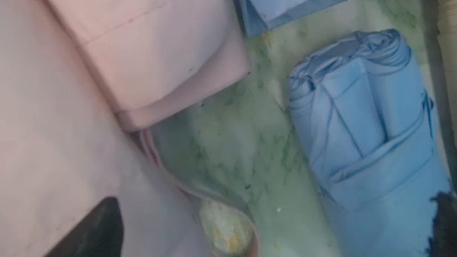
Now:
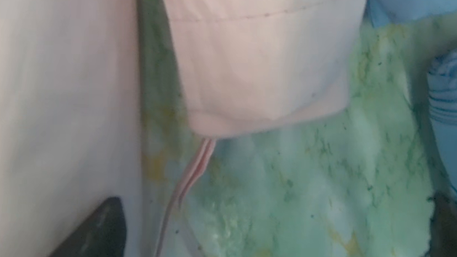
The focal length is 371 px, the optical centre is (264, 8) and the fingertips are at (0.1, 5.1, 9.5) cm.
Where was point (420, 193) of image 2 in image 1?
[299, 187]
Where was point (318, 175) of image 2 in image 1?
[196, 178]
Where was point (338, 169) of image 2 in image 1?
[215, 171]
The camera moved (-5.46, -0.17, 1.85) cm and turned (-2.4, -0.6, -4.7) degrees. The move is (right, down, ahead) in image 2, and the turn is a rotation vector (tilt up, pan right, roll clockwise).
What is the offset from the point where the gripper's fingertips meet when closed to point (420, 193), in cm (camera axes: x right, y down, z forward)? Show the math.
Match in image 1: (299, 187)
Lens distortion: small
With the camera's turn undone = (299, 187) rotated by (2.4, 0.6, 4.7) degrees = (288, 171)
Disparity in x = 288 - 420 = -132 px
Pixels from centre = 288 - 264 = 24 px
Depth = (focal length * move right - pixels from centre * move ahead) / disparity = (371 * (-5.46) - 24 * 1.85) / (-132) = (-2025.66 - 44.4) / (-132) = -2070.06 / (-132) = 15.7 cm
Right of the camera ≈ 6.6 cm
Down from the camera ≈ 7.3 cm
From the fingertips = (right, down, depth) - fingertips = (6.6, 7.3, 15.7) - (0.1, 5.1, 9.5) = (6.5, 2.2, 6.2) cm
Between the fingers? no
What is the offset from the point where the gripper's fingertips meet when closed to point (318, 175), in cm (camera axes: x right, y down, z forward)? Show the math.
Match in image 1: (196, 178)
Lens distortion: small
With the camera's turn undone = (196, 178) rotated by (2.4, 0.6, 4.7) degrees = (188, 153)
Disparity in x = 188 - 318 = -130 px
Pixels from centre = 188 - 264 = -76 px
Depth = (focal length * move right - pixels from centre * move ahead) / disparity = (371 * (-5.46) - (-76) * 1.85) / (-130) = (-2025.66 - (-140.6)) / (-130) = -1885.06 / (-130) = 14.5 cm
Right of the camera ≈ 2.1 cm
Down from the camera ≈ 6.1 cm
From the fingertips = (right, down, depth) - fingertips = (2.1, 6.1, 14.5) - (0.1, 5.1, 9.5) = (2.0, 1.0, 5.0) cm
Between the fingers? no
